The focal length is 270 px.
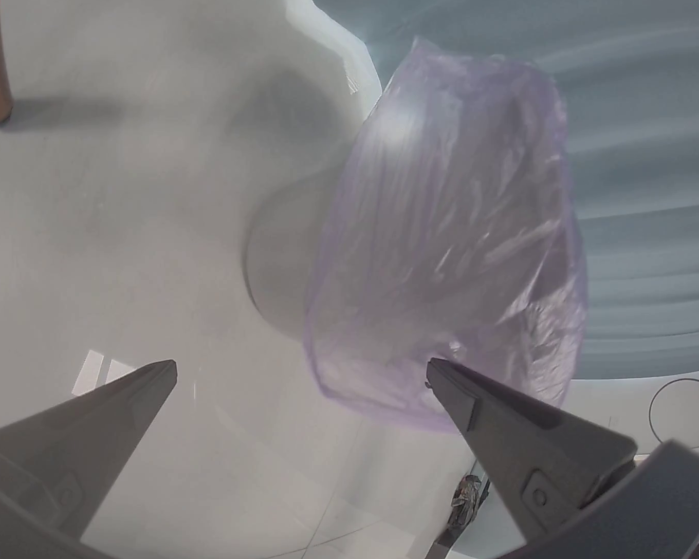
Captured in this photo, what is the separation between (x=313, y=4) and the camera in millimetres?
279

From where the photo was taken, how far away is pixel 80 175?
0.380ft

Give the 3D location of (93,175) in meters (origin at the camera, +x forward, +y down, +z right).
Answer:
(0.123, -0.068, -0.178)

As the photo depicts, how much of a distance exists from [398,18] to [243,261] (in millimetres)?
447

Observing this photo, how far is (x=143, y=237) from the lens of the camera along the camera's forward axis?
0.16 meters

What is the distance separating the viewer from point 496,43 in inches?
10.03

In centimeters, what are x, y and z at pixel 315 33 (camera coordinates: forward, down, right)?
(31.8, -39.4, -3.8)

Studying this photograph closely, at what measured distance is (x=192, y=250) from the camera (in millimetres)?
199

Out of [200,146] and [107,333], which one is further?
[200,146]

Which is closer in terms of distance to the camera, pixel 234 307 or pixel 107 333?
pixel 107 333

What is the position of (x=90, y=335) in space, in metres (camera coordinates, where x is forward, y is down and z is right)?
(0.131, 0.047, -0.174)

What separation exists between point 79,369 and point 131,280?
0.08 meters

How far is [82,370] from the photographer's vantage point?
0.412 feet

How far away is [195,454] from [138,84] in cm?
33.2

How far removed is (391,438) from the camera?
0.52 meters

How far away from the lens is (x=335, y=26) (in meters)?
0.34

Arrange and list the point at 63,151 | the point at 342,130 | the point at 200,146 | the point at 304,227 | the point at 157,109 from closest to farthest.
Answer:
the point at 63,151, the point at 157,109, the point at 200,146, the point at 304,227, the point at 342,130

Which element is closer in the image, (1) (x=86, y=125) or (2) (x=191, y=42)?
(1) (x=86, y=125)

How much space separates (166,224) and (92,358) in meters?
0.12

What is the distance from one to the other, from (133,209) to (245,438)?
242mm

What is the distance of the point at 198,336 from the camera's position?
8.05 inches

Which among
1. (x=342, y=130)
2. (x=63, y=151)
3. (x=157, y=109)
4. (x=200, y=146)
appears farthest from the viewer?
(x=342, y=130)

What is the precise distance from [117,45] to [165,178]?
0.433 ft
